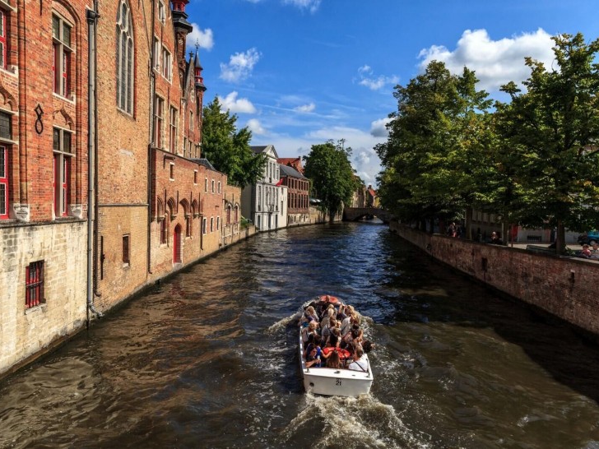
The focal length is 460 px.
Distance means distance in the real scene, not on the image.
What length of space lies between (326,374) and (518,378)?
584 cm

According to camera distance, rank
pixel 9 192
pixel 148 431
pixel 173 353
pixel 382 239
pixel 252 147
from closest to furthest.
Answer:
pixel 148 431 < pixel 9 192 < pixel 173 353 < pixel 382 239 < pixel 252 147

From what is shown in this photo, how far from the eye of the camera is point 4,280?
1062 cm

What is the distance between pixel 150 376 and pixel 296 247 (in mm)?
32383

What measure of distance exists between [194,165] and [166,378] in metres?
19.7

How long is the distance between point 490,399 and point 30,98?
46.0ft

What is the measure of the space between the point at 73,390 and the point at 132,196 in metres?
10.7

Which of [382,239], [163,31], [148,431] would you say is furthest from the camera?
[382,239]

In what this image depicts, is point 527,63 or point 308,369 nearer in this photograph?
point 308,369

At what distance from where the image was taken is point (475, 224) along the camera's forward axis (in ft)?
149

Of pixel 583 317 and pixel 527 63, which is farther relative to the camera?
pixel 527 63

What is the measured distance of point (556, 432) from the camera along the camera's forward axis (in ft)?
31.9

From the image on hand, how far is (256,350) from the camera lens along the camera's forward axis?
14568 millimetres

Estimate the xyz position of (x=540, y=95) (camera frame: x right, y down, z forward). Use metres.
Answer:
(10.36, -5.54, 19.51)

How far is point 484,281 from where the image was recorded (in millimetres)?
25632

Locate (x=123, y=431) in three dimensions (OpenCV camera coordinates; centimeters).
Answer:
(-360, 423, 938)

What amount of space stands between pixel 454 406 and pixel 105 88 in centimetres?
1563

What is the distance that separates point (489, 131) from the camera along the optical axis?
26.7 meters

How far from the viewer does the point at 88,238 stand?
15346 millimetres

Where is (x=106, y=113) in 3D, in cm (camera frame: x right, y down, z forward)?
(-719, -412, 1712)

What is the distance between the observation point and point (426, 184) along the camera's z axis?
108ft

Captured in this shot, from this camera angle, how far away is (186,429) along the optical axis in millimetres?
9574

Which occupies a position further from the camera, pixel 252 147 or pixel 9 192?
pixel 252 147
